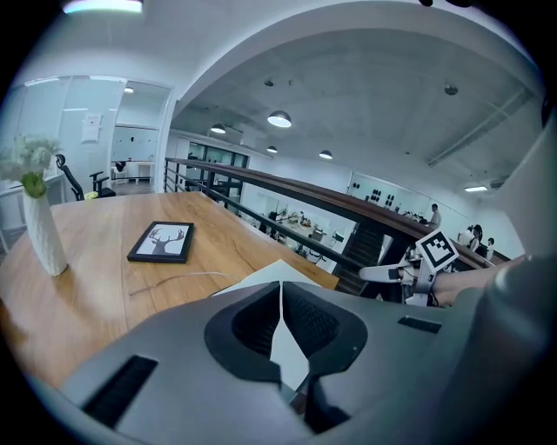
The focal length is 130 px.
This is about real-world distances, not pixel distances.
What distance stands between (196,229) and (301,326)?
1.570ft

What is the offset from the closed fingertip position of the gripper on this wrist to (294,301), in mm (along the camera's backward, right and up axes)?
(25, 3, -6)

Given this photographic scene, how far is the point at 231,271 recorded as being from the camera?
1.002 feet

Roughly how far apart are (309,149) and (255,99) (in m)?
3.008

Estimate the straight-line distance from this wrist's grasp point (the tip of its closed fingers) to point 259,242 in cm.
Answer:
36.7

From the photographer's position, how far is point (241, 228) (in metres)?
0.535

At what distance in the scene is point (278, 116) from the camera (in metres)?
2.252

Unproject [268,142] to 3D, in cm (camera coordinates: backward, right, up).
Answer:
(-592.1, -52.0, 378.7)

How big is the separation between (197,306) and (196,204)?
28.17 inches

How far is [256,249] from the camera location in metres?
0.420

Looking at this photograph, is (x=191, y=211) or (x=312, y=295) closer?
(x=312, y=295)

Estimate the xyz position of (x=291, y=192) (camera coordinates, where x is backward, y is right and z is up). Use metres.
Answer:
(-0.556, 0.052, 0.117)

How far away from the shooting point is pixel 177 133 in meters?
3.599

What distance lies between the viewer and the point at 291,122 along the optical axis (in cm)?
240.6

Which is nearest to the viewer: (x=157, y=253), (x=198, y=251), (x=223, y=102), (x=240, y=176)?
(x=157, y=253)

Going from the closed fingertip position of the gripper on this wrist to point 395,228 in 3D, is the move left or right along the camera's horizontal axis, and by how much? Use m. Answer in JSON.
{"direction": "right", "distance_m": 0.359}

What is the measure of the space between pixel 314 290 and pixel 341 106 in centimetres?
436.0

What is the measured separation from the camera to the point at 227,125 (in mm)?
4460

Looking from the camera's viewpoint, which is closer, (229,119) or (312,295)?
(312,295)

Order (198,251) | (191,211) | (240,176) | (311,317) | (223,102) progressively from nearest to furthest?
(311,317)
(198,251)
(191,211)
(240,176)
(223,102)

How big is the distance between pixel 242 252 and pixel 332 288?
28.1cm

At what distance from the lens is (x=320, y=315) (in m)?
0.064

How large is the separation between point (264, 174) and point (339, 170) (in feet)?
17.545

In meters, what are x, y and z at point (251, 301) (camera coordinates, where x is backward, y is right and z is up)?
(-0.072, -0.017, -0.050)

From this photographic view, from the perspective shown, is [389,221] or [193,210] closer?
[389,221]

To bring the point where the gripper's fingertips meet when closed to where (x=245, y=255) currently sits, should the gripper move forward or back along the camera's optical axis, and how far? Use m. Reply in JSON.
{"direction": "forward", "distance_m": 0.270}

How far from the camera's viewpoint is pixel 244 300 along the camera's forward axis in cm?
7.2
